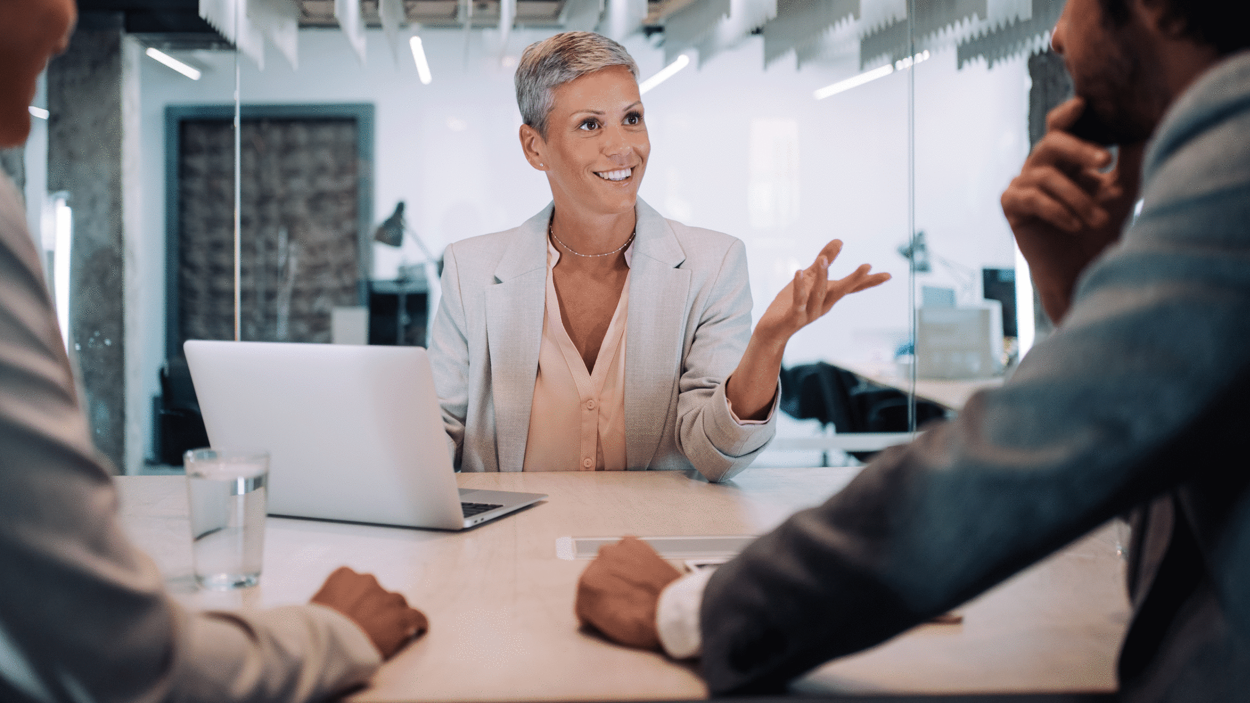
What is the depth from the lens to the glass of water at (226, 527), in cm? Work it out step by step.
Opposite edges: (227, 450), (221, 589)
Actual size across the line of sight ≈ 16.8 cm
Size in the image = sqrt((227 - 221)^2 + (589 - 450)^2) = 139 px
Focal length ≈ 990 px
Depth = focal length * actual size / size in the image = 990 * 16.8 / 139 = 119.7 cm
